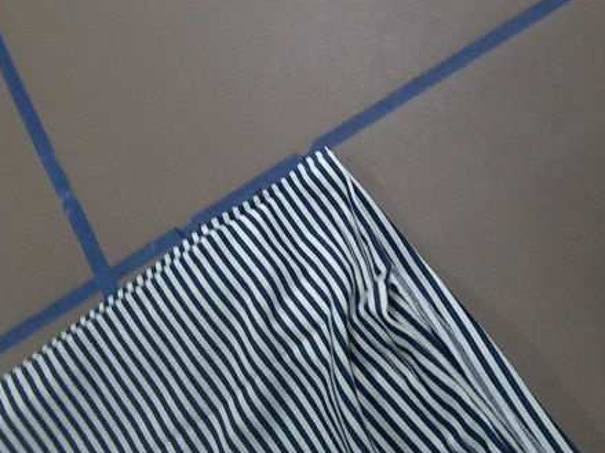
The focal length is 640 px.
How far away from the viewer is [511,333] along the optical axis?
0.962 ft

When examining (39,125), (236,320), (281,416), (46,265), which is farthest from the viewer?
(39,125)

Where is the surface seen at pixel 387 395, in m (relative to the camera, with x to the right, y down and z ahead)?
(0.039, 0.077, 0.285)

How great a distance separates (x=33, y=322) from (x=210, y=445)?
0.128 metres

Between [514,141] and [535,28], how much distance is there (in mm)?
72

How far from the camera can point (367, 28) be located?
0.380 metres

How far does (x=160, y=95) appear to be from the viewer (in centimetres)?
39.6

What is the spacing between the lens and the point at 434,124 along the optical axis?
345mm

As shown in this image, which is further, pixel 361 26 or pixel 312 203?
pixel 361 26

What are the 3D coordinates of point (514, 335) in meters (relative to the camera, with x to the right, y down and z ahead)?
(0.100, 0.051, 0.293)

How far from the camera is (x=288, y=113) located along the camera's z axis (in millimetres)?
369

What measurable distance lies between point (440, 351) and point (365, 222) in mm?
77

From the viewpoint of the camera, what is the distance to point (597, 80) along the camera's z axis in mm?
333

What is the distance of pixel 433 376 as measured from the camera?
0.283 meters

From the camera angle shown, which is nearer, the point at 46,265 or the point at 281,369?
the point at 281,369

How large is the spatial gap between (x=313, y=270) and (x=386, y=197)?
5.6 cm

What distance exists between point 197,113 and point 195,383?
16.0 cm

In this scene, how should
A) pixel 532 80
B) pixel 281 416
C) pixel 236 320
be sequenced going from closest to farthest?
pixel 281 416, pixel 236 320, pixel 532 80

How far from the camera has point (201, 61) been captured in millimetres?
398

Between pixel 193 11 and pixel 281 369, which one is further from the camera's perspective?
pixel 193 11

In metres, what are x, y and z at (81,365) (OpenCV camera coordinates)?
(-0.112, 0.071, 0.329)

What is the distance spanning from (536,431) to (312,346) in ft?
0.356

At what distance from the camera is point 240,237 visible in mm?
336
